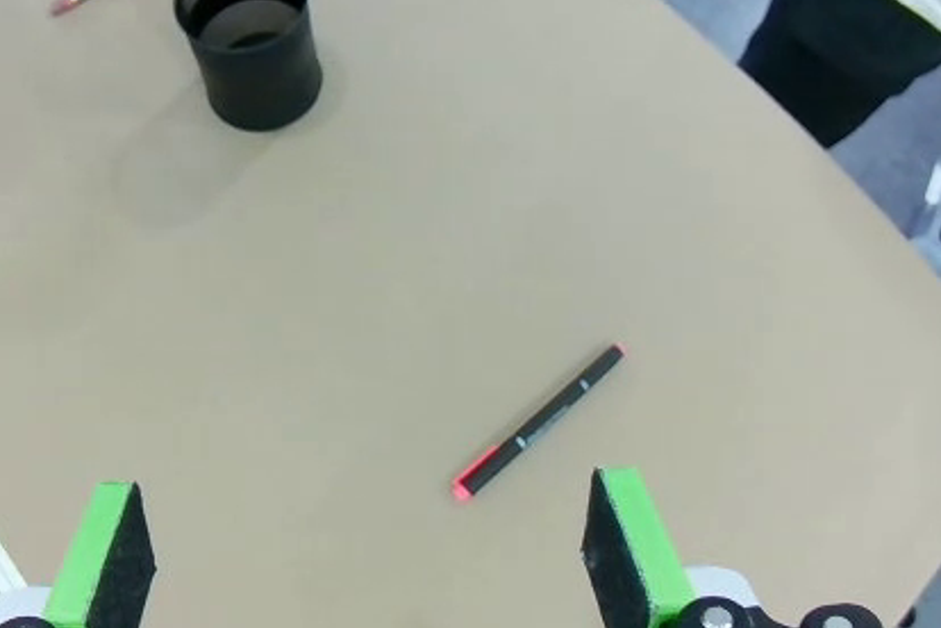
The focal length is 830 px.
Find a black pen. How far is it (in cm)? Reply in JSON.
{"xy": [537, 424], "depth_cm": 47.1}
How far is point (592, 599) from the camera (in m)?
0.44
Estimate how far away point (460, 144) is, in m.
0.55
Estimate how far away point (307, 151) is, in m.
0.55
